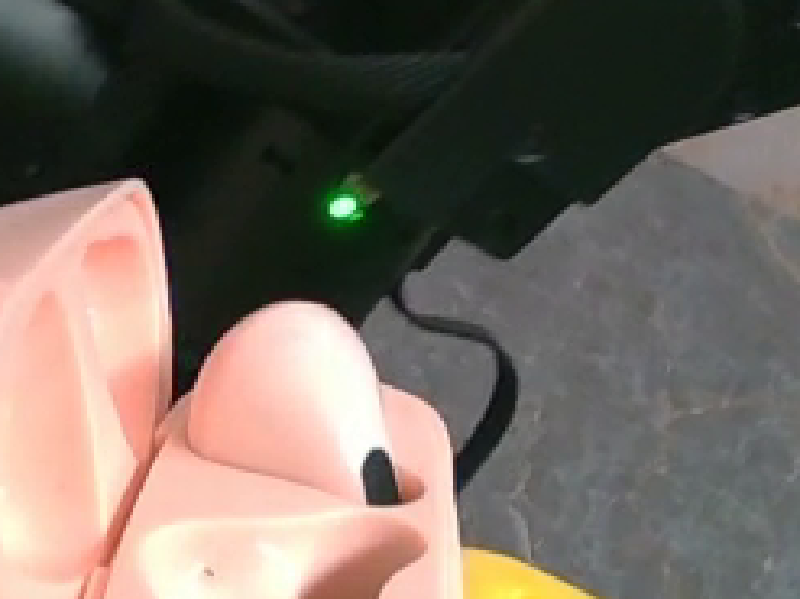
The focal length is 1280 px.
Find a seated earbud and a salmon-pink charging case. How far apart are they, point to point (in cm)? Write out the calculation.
Seated earbud: at (286, 403), depth: about 8.2 cm
Salmon-pink charging case: at (21, 341), depth: about 6.9 cm
Offset in the image plane: about 1.6 cm
Depth offset = 8.2 - 6.9 = 1.3 cm
Straight-line distance = sqrt(offset in the image plane^2 + depth offset^2) = sqrt(1.6^2 + 1.3^2) = 2.1 cm
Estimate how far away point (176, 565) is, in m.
0.072
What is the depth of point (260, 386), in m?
0.083
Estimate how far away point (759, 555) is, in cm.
49.6
